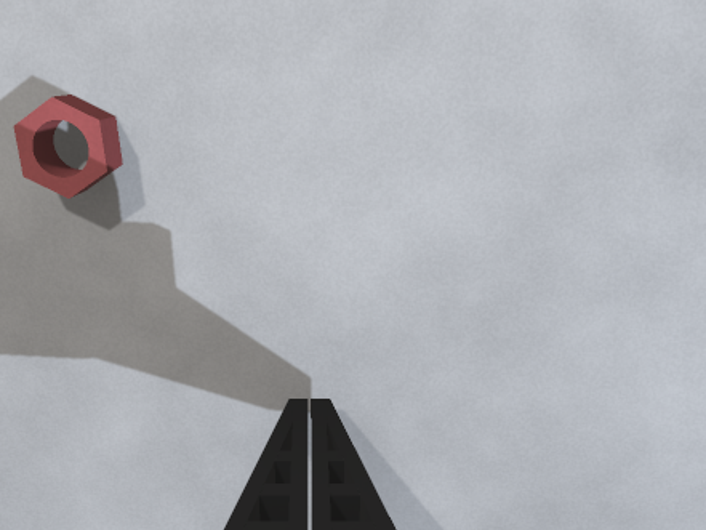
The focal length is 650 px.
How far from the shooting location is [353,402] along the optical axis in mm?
165

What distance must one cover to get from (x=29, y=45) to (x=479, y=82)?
0.329 feet

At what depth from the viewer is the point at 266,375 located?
163 mm

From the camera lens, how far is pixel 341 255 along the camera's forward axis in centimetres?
15.3

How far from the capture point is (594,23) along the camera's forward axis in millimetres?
137

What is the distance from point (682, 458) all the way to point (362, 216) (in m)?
0.101

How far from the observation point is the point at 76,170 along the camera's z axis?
145 mm

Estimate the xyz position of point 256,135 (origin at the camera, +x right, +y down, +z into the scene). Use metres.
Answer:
(-0.022, -0.029, 0.144)

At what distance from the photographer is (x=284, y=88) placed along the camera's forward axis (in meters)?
0.141

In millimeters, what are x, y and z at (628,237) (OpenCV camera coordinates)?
(62, -6, 151)

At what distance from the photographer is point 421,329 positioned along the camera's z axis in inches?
6.25

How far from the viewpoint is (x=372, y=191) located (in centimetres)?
14.8
